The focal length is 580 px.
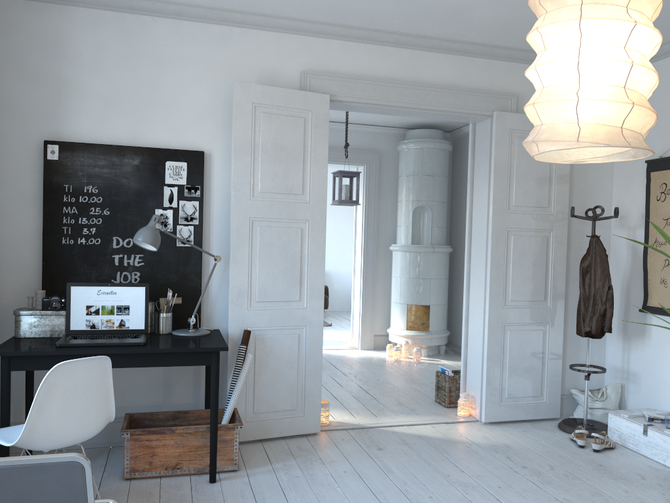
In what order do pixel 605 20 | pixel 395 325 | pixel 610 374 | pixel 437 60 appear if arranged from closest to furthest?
pixel 605 20 < pixel 437 60 < pixel 610 374 < pixel 395 325

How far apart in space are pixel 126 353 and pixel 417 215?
4640mm

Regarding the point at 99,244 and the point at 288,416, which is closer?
the point at 99,244

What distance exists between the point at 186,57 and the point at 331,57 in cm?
98

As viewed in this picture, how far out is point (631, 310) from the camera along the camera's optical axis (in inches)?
177

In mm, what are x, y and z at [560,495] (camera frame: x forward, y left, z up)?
(3159, -1227, -1269)

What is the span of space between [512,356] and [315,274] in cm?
168

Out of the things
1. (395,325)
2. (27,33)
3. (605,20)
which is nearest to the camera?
(605,20)

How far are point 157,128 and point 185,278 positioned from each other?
99 centimetres

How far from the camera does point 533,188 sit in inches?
173

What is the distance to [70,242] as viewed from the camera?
3570 millimetres

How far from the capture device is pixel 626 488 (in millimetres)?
3271

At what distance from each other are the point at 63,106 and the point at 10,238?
87 centimetres

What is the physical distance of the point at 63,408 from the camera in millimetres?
2450

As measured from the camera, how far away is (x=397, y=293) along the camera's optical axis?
23.2 ft

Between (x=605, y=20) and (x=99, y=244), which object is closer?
(x=605, y=20)

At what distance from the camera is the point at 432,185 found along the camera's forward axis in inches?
273

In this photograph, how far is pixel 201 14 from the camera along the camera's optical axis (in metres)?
3.71

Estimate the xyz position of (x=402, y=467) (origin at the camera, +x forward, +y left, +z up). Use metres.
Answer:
(3.49, -0.40, -1.24)

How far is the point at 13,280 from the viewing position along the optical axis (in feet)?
11.6

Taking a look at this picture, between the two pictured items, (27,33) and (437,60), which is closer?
(27,33)

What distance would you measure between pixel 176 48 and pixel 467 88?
2.09 m

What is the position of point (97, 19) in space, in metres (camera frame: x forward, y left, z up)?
(3.62, 1.48, 1.51)
